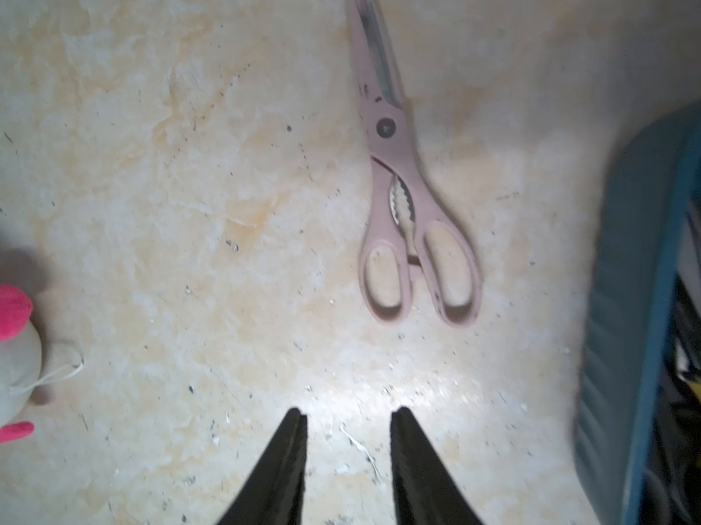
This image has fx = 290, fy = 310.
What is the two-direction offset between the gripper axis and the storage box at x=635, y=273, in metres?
right: 0.132 m / up: 0.025 m

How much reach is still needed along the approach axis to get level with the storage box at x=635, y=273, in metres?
0.052 m

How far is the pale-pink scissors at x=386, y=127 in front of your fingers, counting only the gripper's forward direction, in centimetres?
13.0 cm

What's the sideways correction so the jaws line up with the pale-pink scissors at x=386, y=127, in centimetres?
right: 3.1 cm

